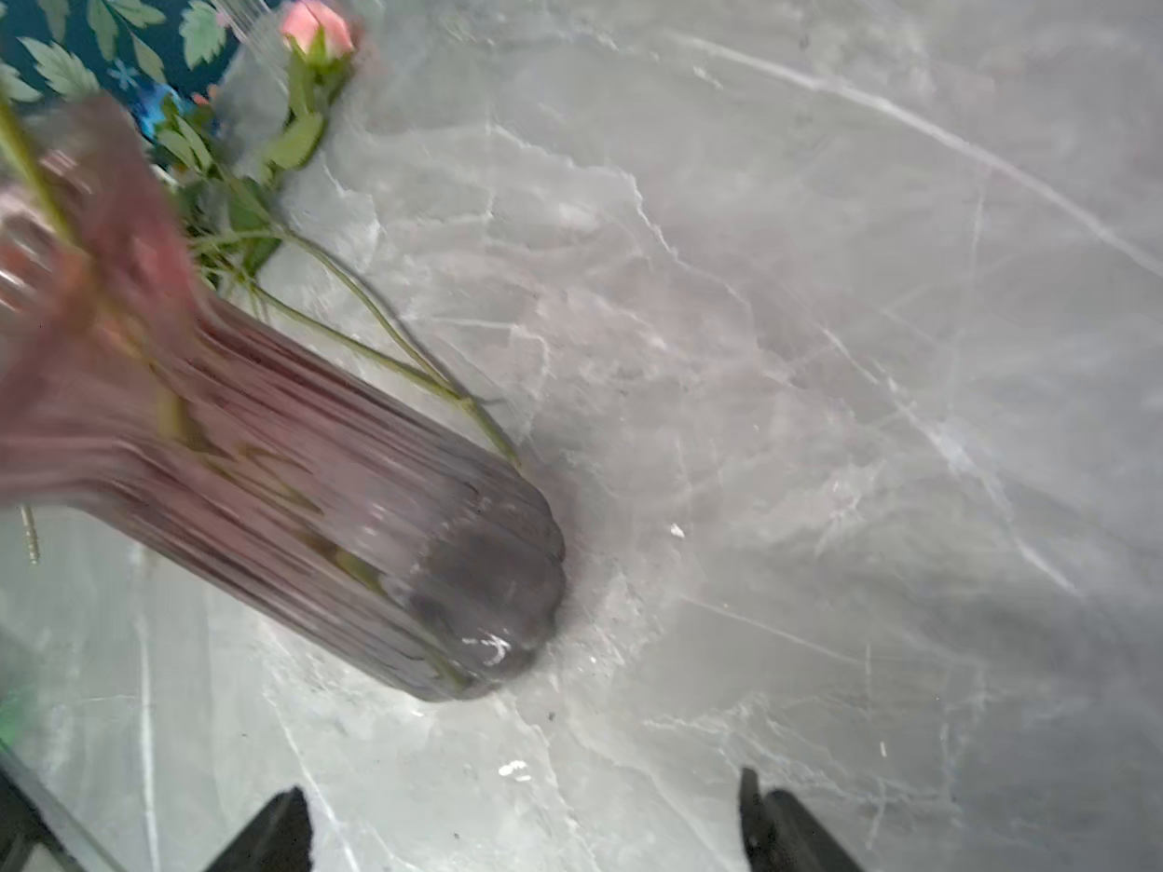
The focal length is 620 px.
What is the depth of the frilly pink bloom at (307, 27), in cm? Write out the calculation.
Actual size ≈ 6.5 cm
Edge pixels: (281, 23), (352, 34)
Apparent size = √((352 - 281)² + (34 - 23)²) = 72 px
Distance = focal length × actual size / apparent size = 620 × 6.5 / 72 = 56.0 cm
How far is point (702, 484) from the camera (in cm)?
26.3
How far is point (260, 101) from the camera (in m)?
0.65
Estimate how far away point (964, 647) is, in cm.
20.2
